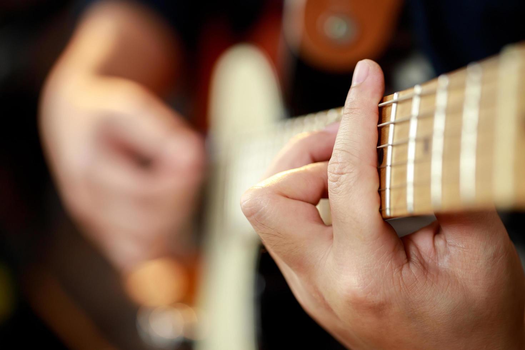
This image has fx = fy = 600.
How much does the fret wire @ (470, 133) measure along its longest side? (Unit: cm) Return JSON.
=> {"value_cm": 4.4}
